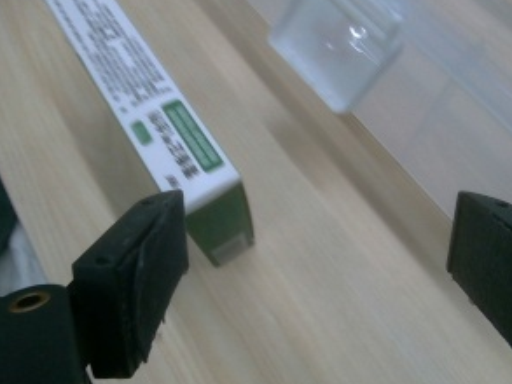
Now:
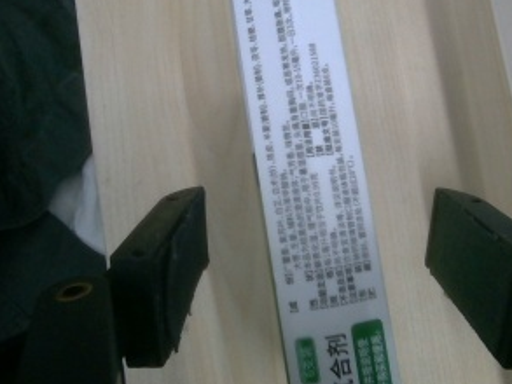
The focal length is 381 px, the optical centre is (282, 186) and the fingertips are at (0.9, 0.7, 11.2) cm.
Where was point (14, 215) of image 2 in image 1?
out of view
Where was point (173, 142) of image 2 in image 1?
[67, 156]
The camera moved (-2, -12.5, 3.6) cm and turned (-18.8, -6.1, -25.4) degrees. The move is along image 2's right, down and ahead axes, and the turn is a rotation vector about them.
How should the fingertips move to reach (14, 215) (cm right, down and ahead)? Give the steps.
Match in image 1: out of view, so can't triangulate
Depth ≈ 23.9 cm
Right of the camera ≈ -17.0 cm
Down from the camera ≈ 1.8 cm
From the fingertips = (right, down, depth) - fingertips = (-17.0, 1.8, 23.9) - (0.9, 0.7, 11.2) = (-17.9, 1.1, 12.7) cm
If I closed now, would that point be between the fingertips? no
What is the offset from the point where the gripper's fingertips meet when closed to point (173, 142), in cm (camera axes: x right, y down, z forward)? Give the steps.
Match in image 1: (67, 156)
Lens distortion: small
With the camera's turn undone = (67, 156) rotated by (18.8, 6.1, 25.4) degrees = (158, -60)
Shift in y = -60 - 142 = -202 px
Pixels from centre = -60 - 186 = -246 px
Depth = (focal length × move down - pixels from centre × move ahead) / shift = (381 × (-12.5) - (-246) × 3.6) / (-202) = (-4762.5 - (-885.6)) / (-202) = -3876.9 / (-202) = 19.2 cm
Right of the camera = (x - centre x) × depth / focal length = (173 - 282) × 19.2 / 381 = -5.5 cm
Down from the camera = (y - centre y) × depth / focal length = (142 - 186) × 19.2 / 381 = -2.2 cm
From the fingertips = (right, down, depth) - fingertips = (-5.5, -2.2, 19.2) - (0.9, 0.7, 11.2) = (-6.4, -2.9, 8.0) cm
If I closed now, would that point be between the fingertips? no
